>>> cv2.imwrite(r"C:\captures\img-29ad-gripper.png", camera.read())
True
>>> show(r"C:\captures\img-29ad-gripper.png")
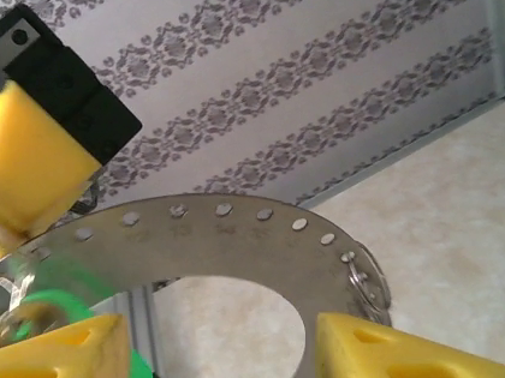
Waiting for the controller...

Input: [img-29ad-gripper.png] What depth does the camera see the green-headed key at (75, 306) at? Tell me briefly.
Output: About 101 mm from the camera.
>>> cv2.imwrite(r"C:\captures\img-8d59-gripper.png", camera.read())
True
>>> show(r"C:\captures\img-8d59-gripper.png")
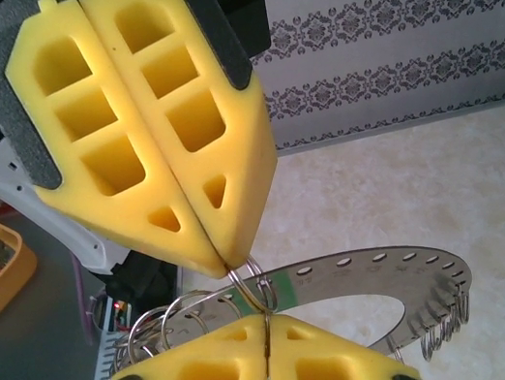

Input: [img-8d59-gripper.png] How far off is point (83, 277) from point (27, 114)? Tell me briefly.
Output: I get 670 mm.
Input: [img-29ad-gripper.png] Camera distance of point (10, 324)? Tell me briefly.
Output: Around 94 mm.
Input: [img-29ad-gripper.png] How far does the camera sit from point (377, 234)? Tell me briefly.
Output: Maybe 720 mm.
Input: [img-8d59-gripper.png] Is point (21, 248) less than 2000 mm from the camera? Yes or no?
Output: Yes.
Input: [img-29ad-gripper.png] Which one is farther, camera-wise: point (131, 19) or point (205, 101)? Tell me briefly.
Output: The more distant is point (205, 101).
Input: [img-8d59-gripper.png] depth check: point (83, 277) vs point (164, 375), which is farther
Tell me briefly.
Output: That's point (83, 277).
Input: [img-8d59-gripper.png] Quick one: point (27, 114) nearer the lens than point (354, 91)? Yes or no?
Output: Yes.
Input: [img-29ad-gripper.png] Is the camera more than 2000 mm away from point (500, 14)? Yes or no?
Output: No.
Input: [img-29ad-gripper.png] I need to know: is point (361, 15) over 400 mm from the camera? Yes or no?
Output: Yes.
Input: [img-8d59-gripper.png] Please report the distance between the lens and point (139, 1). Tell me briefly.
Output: I'd estimate 80 mm.
